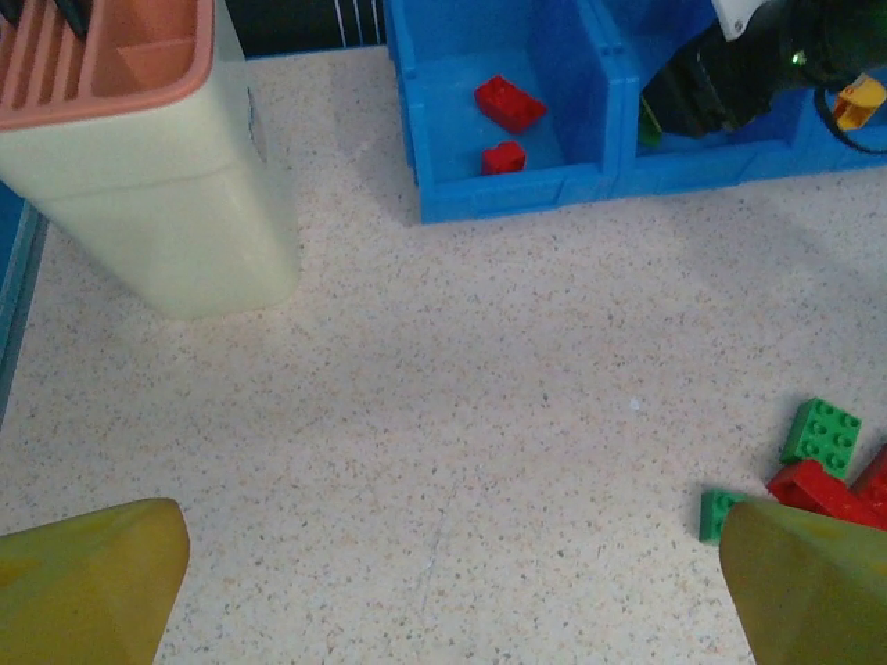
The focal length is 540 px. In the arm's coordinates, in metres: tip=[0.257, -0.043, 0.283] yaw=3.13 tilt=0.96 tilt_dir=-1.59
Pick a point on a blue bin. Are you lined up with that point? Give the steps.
Blue bin: pixel (586, 56)
Going straight down, the gripper lands at: (446, 591)
Offset right in the image ≈ 0.102 m
Offset up in the image ≈ 0.358 m
Image right, in the arm's axes = (cos(yaw), sin(yaw)) = (cos(3.13), sin(3.13)) = (-1.000, 0.012)
Image up, in the arm's axes = (-sin(yaw), cos(yaw)) = (-0.012, -1.000)
Move = offset right × image right + offset up × image up = 0.102 × (-1.000, 0.012) + 0.358 × (-0.012, -1.000) = (-0.106, -0.357) m
Target = tip + move = (0.257, -0.043) + (-0.106, -0.357) = (0.151, -0.400) m
Distance to move = √((-0.106)² + (-0.357)²) = 0.372 m
Lined up (within 0.02 m)? 0.372 ≥ 0.02, so no
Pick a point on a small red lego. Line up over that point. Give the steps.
Small red lego: pixel (869, 485)
Going straight down, the gripper lands at: (446, 591)
Offset right in the image ≈ 0.268 m
Offset up in the image ≈ 0.062 m
Image right, in the arm's axes = (cos(yaw), sin(yaw)) = (cos(3.13), sin(3.13)) = (-1.000, 0.012)
Image up, in the arm's axes = (-sin(yaw), cos(yaw)) = (-0.012, -1.000)
Move = offset right × image right + offset up × image up = 0.268 × (-1.000, 0.012) + 0.062 × (-0.012, -1.000) = (-0.269, -0.059) m
Target = tip + move = (0.257, -0.043) + (-0.269, -0.059) = (-0.012, -0.102) m
Distance to move = √((-0.269)² + (-0.059)²) = 0.275 m
Lined up before the move (within 0.02 m)? 0.275 ≥ 0.02, so no
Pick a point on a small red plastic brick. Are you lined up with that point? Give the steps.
Small red plastic brick: pixel (801, 485)
Going straight down, the gripper lands at: (446, 591)
Offset right in the image ≈ 0.218 m
Offset up in the image ≈ 0.059 m
Image right, in the arm's axes = (cos(yaw), sin(yaw)) = (cos(3.13), sin(3.13)) = (-1.000, 0.012)
Image up, in the arm's axes = (-sin(yaw), cos(yaw)) = (-0.012, -1.000)
Move = offset right × image right + offset up × image up = 0.218 × (-1.000, 0.012) + 0.059 × (-0.012, -1.000) = (-0.219, -0.056) m
Target = tip + move = (0.257, -0.043) + (-0.219, -0.056) = (0.038, -0.099) m
Distance to move = √((-0.219)² + (-0.056)²) = 0.226 m
Lined up (within 0.02 m)? 0.226 ≥ 0.02, so no
